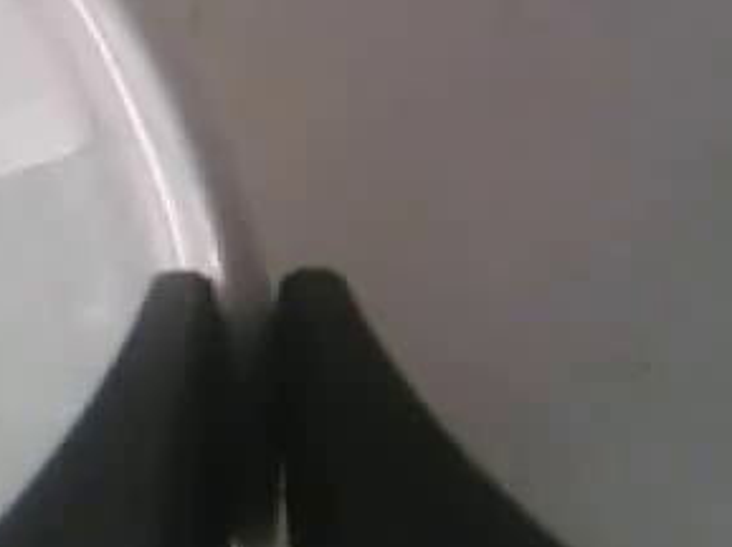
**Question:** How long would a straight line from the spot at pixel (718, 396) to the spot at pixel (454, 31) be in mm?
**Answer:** 72

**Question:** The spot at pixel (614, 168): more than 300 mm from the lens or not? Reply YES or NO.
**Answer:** NO

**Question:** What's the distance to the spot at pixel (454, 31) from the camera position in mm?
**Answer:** 216

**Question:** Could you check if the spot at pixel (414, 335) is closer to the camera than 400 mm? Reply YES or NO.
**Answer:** YES

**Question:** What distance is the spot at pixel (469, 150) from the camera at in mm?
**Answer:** 217

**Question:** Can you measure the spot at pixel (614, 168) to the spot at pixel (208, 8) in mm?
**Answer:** 83

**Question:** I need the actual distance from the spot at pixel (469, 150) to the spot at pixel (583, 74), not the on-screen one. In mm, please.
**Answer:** 23

